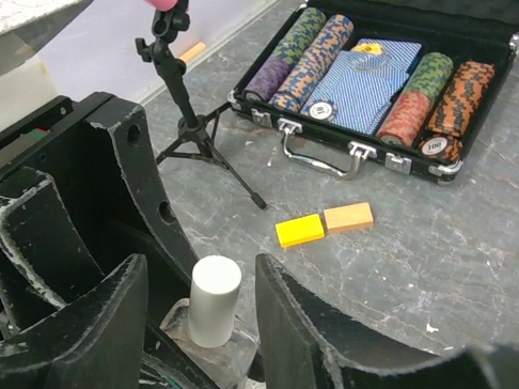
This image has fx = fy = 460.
1. If the robot grabbed the small bottle near (x=206, y=329) when it meant to grab the yellow block near (x=303, y=230), did it err to the left or right?
left
2. Told to pick the object farther right in the photo, which should the robot choose: the yellow block near (x=303, y=230) or the small bottle near (x=206, y=329)?
the yellow block
3. Sorting objects by depth in ascending order, with depth measured from the camera, which comes first, the small bottle near (x=206, y=329) or the yellow block near (x=303, y=230)?
the small bottle
4. In a depth map coloured red for near and blue for far, would the white cap near (x=213, y=292) be bluer than the yellow block near (x=303, y=230)?
no
